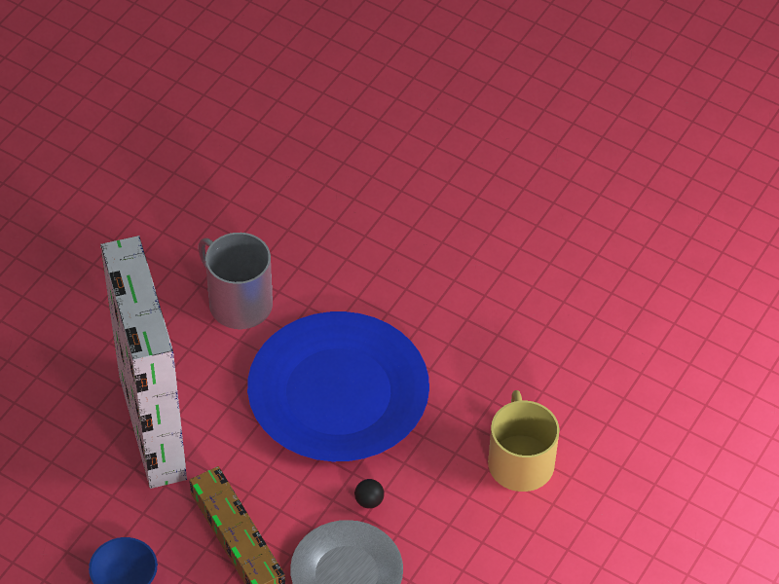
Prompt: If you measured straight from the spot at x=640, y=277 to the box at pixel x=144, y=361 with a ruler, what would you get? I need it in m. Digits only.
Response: 0.82

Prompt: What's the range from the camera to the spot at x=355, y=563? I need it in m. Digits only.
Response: 2.97

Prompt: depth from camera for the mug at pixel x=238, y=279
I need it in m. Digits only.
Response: 3.25

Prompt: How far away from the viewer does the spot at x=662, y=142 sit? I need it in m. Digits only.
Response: 3.42

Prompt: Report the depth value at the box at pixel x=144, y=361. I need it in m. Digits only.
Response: 2.80

